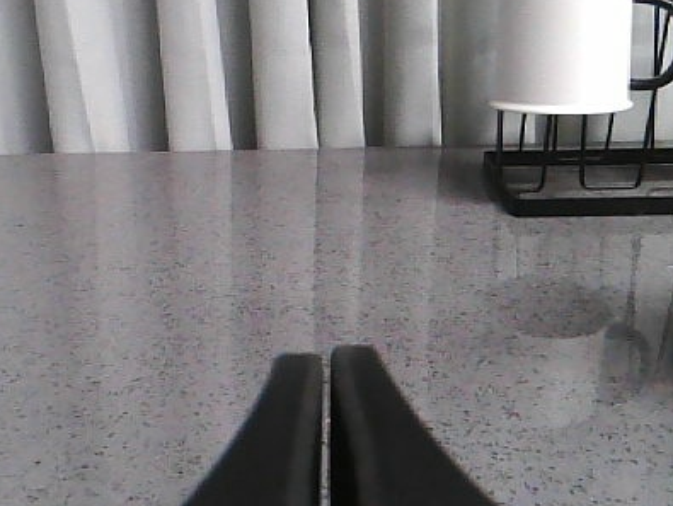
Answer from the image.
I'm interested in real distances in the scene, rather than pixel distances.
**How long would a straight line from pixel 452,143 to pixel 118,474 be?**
54.7 centimeters

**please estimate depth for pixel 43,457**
33.9 centimeters

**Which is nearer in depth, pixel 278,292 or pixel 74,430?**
Pixel 74,430

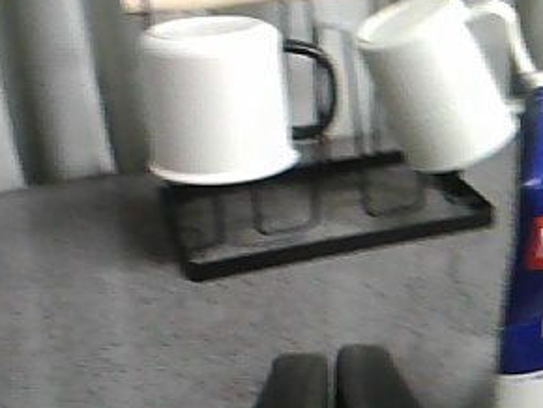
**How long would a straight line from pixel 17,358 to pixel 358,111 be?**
33.8 centimeters

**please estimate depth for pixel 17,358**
55.1 centimeters

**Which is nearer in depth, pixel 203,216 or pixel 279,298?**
Pixel 279,298

